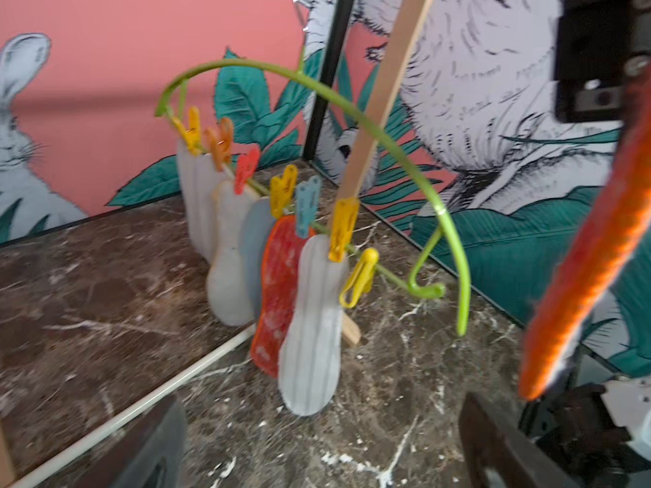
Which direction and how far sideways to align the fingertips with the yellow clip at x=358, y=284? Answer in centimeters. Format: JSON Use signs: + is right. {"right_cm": 3.6}
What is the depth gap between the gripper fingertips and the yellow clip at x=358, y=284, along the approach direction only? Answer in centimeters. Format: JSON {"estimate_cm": 18.3}
